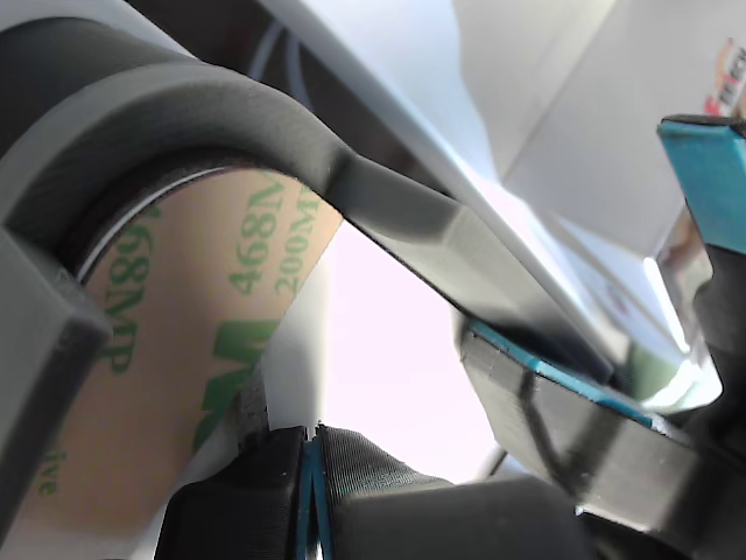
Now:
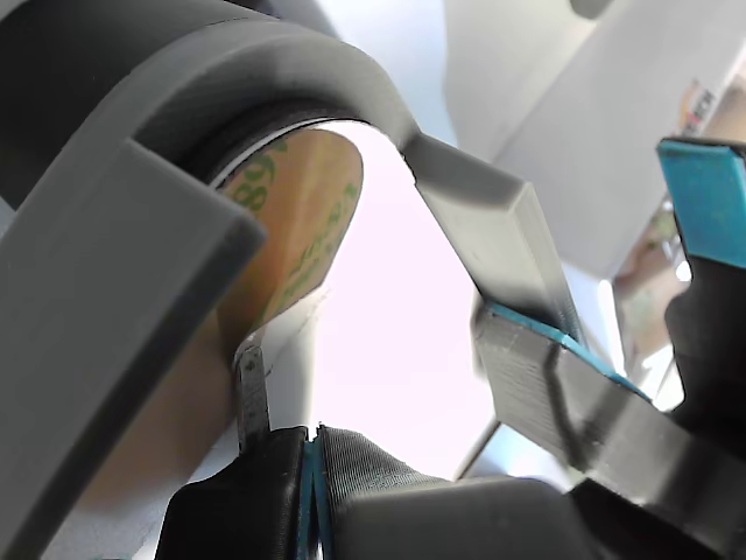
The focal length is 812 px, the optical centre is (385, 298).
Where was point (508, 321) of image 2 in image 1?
[488, 343]
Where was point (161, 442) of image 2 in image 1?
[93, 507]
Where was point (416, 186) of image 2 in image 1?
[347, 218]
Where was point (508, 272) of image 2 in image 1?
[476, 294]
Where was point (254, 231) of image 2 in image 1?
[91, 329]
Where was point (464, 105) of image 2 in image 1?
[487, 85]
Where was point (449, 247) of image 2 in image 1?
[408, 272]
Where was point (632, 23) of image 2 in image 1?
out of view
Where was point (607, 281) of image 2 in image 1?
[651, 258]
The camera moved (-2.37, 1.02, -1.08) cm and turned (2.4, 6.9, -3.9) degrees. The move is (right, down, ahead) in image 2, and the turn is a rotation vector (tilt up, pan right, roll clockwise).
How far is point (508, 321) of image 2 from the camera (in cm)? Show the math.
Same point in image 1: (488, 343)
Lens distortion: small
Without the rotation = (488, 343) rotated by (-2.4, -6.9, 3.9) degrees = (385, 380)
Disparity in x = 385 - 508 = -123 px
Pixels from centre = 385 - 385 = 0 px
Depth = (focal length * move right - pixels from centre * move ahead) / disparity = (812 * (-2.37) - 0 * (-1.08)) / (-123) = (-1924.44 - 0) / (-123) = -1924.44 / (-123) = 15.6 cm
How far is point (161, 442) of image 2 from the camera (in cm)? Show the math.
Same point in image 1: (93, 507)
Lens distortion: too large to triangulate
Depth by eye ≈ 10.5 cm
